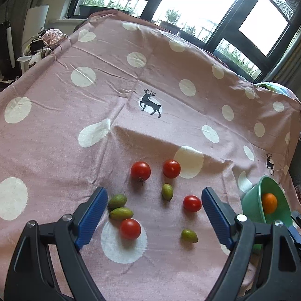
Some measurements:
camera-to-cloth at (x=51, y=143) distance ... 20 cm.
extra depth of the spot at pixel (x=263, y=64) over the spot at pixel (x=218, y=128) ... 40 cm.
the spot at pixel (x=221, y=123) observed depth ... 46 cm.
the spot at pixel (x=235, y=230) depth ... 6 cm.
